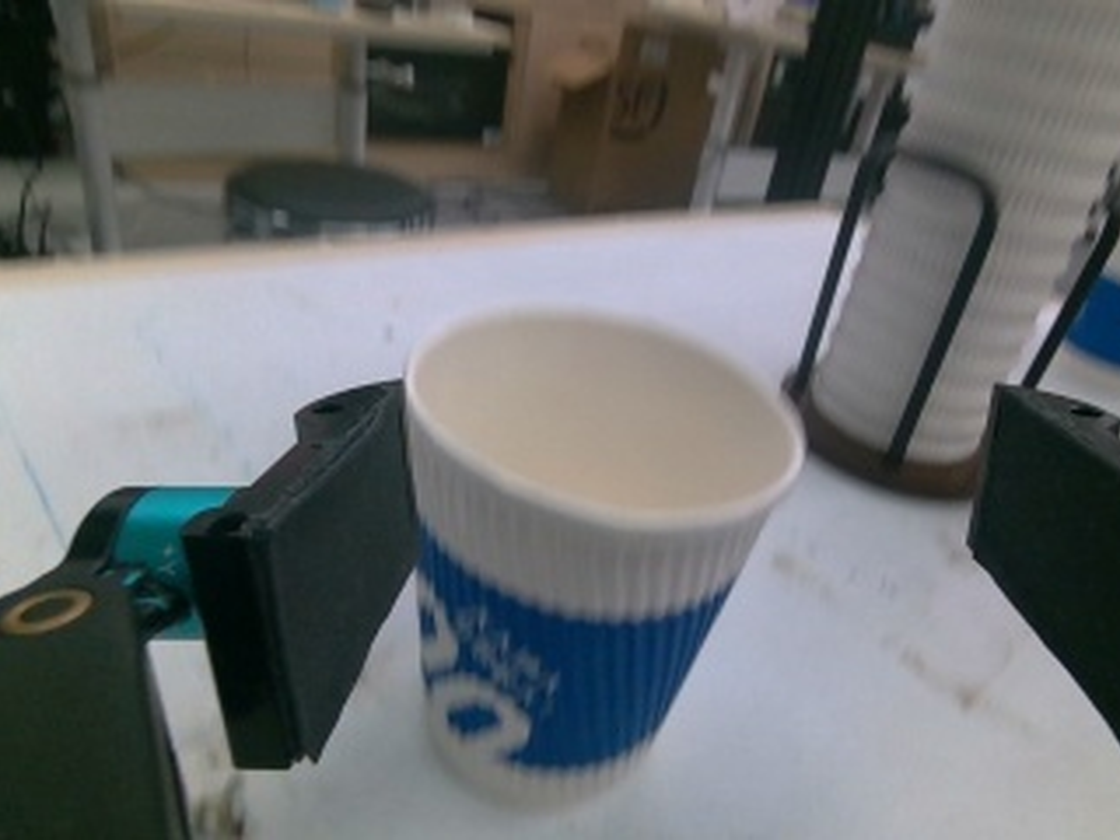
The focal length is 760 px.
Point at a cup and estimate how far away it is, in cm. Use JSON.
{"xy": [593, 561], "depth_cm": 12.3}
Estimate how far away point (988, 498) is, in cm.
10.2
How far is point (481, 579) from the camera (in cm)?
12.9
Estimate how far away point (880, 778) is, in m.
0.190
